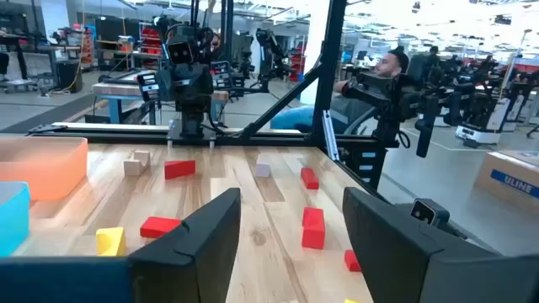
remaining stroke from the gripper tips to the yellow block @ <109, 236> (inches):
6.8
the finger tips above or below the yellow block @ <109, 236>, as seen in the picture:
above
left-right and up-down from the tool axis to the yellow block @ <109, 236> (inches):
left: 8.0; down: 5.8
